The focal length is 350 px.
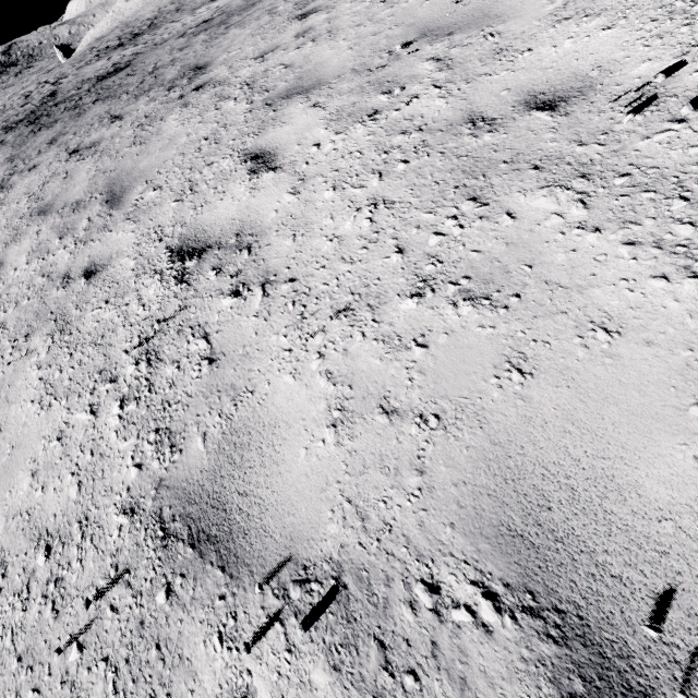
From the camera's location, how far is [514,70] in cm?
240

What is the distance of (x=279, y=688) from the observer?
51.2 inches

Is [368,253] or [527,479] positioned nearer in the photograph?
[527,479]

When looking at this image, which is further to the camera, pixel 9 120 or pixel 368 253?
pixel 9 120

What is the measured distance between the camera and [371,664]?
1.23 meters

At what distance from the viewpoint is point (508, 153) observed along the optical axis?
2066 mm

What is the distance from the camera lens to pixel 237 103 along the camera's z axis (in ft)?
14.3

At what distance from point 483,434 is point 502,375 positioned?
0.27 m

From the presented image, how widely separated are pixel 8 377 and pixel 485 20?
16.3 feet

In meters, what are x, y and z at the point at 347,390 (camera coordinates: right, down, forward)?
(-0.01, 0.21, 1.76)

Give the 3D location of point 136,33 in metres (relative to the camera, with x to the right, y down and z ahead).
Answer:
(-17.10, -25.46, 28.14)

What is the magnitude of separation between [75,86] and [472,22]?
1888cm

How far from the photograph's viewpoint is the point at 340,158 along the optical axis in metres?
2.70

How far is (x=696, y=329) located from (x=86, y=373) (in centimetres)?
365

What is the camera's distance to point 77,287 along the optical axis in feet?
11.4

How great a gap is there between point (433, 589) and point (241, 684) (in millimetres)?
850

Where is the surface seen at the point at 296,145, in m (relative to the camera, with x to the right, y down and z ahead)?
(-0.46, -1.78, 3.06)

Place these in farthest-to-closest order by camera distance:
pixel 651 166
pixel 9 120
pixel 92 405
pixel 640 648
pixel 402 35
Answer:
pixel 9 120 → pixel 402 35 → pixel 92 405 → pixel 651 166 → pixel 640 648

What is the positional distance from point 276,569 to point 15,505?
2053mm

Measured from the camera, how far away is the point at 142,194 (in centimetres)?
391

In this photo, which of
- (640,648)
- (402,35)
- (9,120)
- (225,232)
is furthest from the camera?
(9,120)

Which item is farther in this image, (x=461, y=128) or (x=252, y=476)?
(x=461, y=128)

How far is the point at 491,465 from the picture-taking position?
1.36 meters
